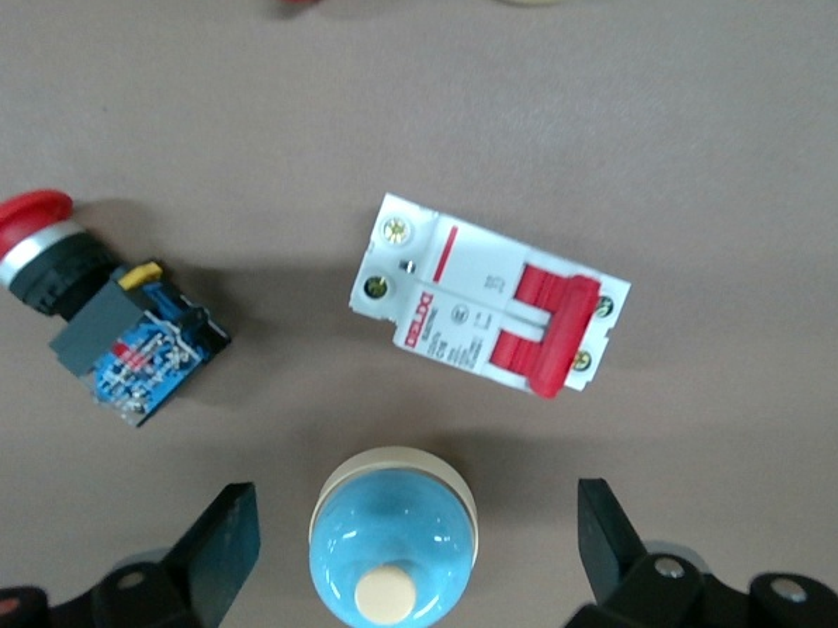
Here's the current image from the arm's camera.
If you cropped rows off the top of the photo one at a time, which of the blue bell or the red pushbutton switch would disappear first? -> the red pushbutton switch
If the picture were rotated 90 degrees to the left, would the red pushbutton switch sit below or above the blue bell? -> below
If x-coordinates increased from the right edge toward the left edge, would the blue bell have a lower x-coordinate than the red pushbutton switch? -> yes
